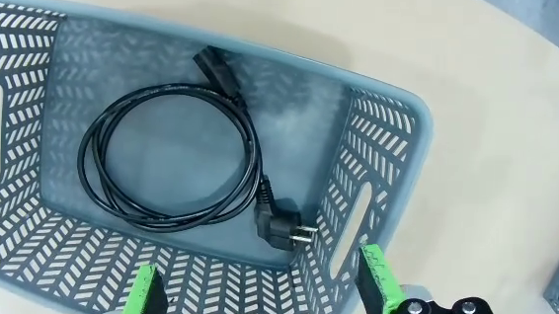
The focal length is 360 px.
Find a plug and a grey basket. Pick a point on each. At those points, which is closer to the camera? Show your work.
Plug: pixel (280, 228), depth ≈ 32.1 cm
Grey basket: pixel (45, 62), depth ≈ 28.1 cm
Compare the depths: 28.1 < 32.1
Closer to the camera: grey basket
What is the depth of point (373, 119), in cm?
25.9
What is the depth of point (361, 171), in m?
0.260
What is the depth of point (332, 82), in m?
0.302
